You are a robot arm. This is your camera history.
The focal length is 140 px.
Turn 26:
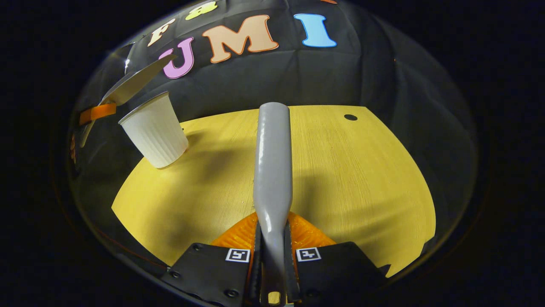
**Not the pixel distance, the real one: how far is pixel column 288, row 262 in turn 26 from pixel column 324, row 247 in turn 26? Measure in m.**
0.024 m.

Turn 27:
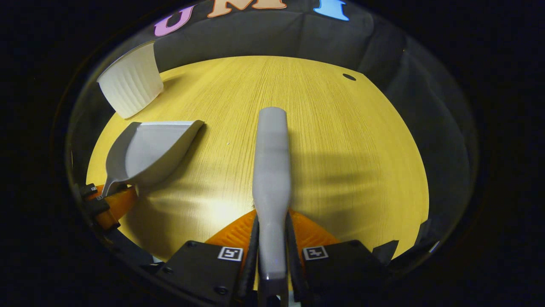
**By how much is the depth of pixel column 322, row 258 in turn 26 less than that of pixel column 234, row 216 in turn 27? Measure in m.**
0.100 m.

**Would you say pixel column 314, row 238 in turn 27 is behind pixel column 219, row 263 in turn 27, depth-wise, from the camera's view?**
Yes.

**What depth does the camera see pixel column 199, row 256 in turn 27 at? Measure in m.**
0.059 m.

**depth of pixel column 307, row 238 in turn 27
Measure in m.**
0.089 m.

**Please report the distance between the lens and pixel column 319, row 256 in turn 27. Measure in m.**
0.062 m.

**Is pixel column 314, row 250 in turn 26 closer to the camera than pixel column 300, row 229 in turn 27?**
Yes.

